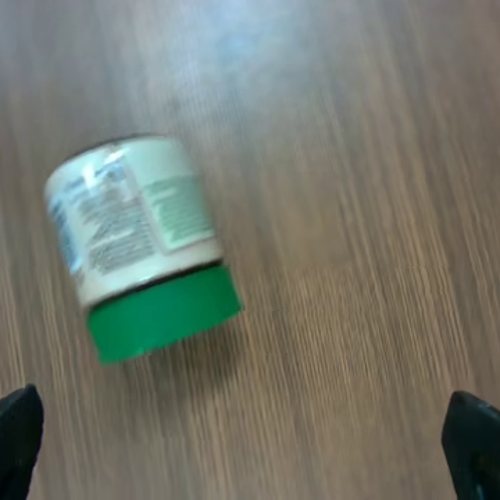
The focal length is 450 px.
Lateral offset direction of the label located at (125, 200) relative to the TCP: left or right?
left
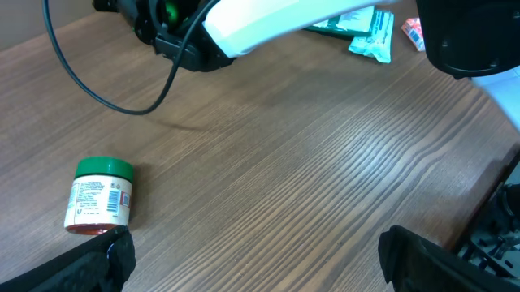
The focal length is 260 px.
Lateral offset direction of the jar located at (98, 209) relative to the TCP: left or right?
left
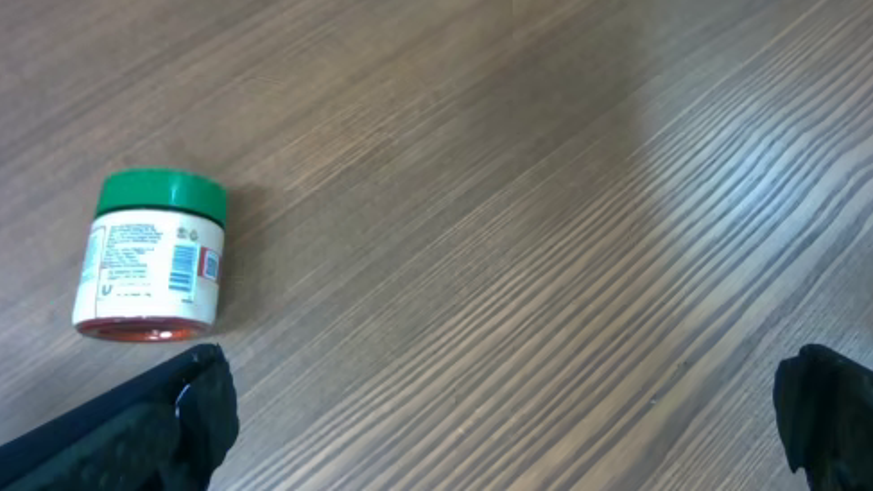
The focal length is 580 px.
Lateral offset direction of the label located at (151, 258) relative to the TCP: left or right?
left
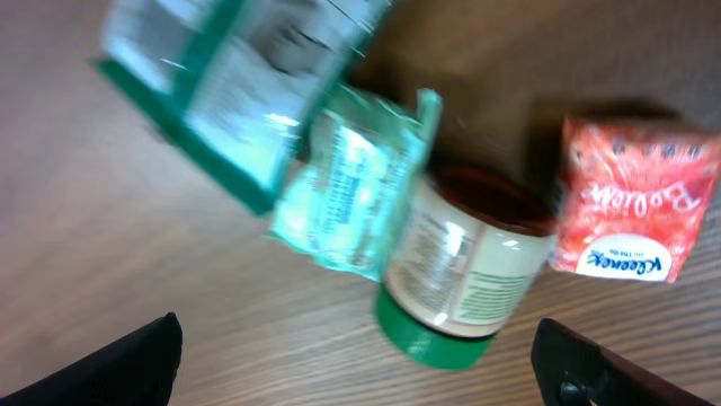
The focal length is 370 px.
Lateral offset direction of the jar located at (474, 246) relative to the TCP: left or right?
right
